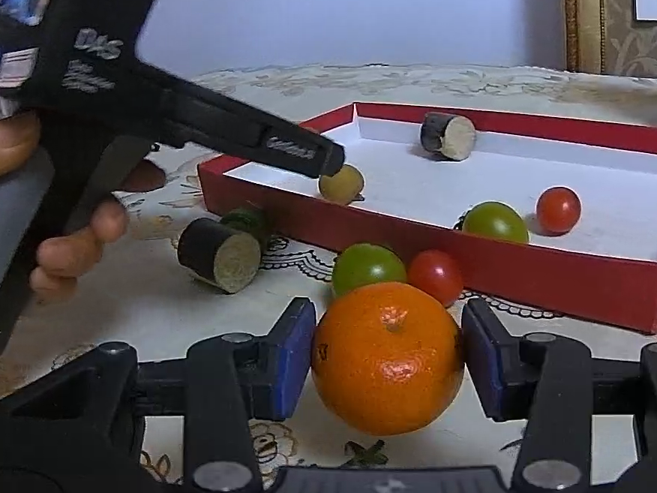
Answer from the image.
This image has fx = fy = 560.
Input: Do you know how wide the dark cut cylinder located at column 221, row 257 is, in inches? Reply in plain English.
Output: In reality, the dark cut cylinder located at column 221, row 257 is 1.3 inches wide.
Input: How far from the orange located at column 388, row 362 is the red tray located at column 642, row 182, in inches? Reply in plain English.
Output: The distance separating the red tray located at column 642, row 182 and the orange located at column 388, row 362 is roughly 12.0 inches.
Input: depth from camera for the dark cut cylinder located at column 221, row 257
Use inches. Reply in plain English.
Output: The camera is separated from the dark cut cylinder located at column 221, row 257 by 11.1 inches.
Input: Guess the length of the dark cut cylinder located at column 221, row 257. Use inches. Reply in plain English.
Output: Measured end to end, the dark cut cylinder located at column 221, row 257 is approximately 1.8 inches.
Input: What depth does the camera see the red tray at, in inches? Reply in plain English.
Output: In this image, the depth of the red tray is roughly 14.3 inches.
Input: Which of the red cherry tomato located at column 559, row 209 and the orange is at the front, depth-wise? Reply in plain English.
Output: Between the red cherry tomato located at column 559, row 209 and the orange, the one closer to the camera is the orange.
